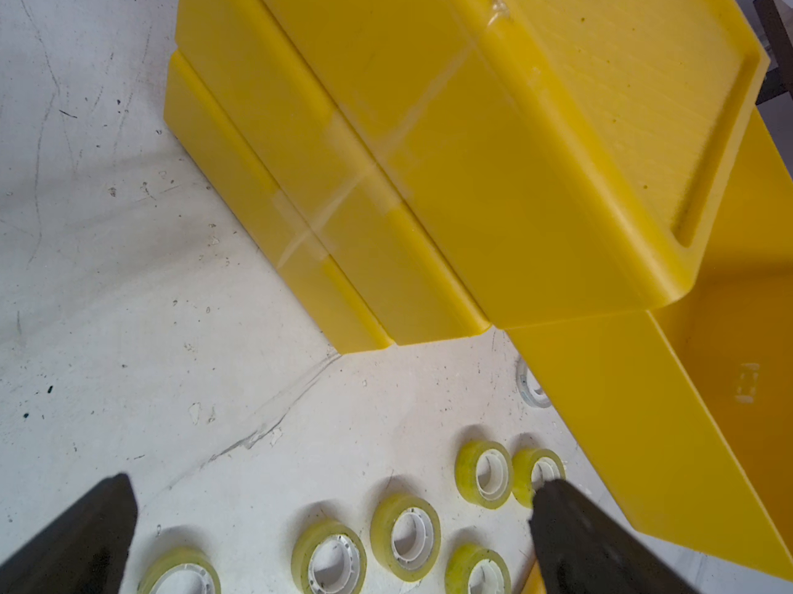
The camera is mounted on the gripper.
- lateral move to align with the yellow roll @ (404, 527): 5 centimetres right
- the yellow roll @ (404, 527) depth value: 30 centimetres
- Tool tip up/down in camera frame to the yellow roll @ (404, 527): Down
